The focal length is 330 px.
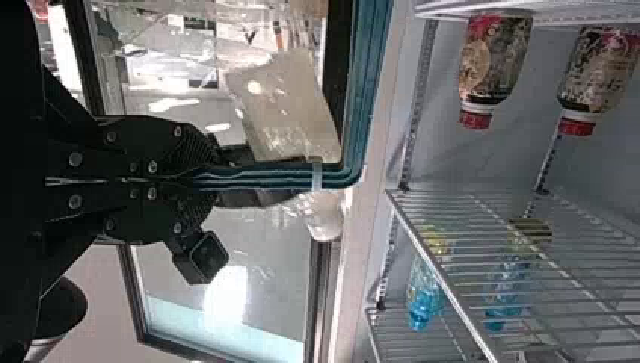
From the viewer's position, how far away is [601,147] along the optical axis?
21.89 inches

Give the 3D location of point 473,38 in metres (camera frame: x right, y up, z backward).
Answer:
(0.175, 0.162, -0.372)

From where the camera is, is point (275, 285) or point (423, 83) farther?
point (275, 285)

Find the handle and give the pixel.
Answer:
[272, 177]

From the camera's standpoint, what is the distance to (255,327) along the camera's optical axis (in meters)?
0.89

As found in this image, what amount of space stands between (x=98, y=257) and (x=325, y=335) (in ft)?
3.71

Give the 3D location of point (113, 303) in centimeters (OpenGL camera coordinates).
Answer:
(-92.2, -55.1, -145.2)

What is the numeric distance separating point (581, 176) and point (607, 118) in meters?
0.11

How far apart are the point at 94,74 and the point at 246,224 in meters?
0.43

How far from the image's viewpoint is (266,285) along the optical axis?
0.82m

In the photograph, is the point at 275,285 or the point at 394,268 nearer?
the point at 394,268

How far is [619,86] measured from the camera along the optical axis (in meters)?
0.39

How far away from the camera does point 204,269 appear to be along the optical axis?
35.7 cm

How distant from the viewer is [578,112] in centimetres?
41.4

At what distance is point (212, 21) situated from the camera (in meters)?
0.60

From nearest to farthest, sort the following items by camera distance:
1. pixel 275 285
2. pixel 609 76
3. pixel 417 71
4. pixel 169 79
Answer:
pixel 609 76 → pixel 417 71 → pixel 169 79 → pixel 275 285

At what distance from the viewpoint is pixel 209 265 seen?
364mm

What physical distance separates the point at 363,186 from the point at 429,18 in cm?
29.0
